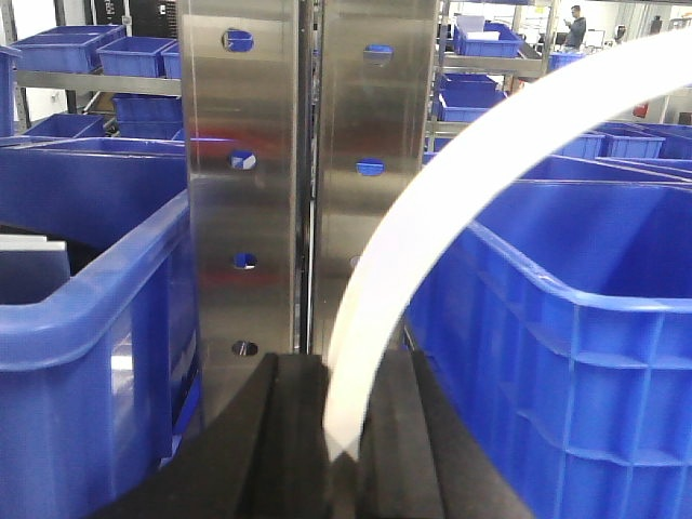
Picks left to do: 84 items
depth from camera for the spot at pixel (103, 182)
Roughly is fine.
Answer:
65 cm
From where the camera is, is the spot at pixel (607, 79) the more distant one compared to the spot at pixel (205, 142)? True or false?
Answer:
false
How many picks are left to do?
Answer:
84 items
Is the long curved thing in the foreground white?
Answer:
Yes, it's white.
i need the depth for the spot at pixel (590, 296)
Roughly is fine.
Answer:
24 cm
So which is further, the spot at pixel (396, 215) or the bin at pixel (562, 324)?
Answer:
the bin
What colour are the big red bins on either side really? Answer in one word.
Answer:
Blue
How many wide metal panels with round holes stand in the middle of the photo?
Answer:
There are two wide metal panels with round holes.
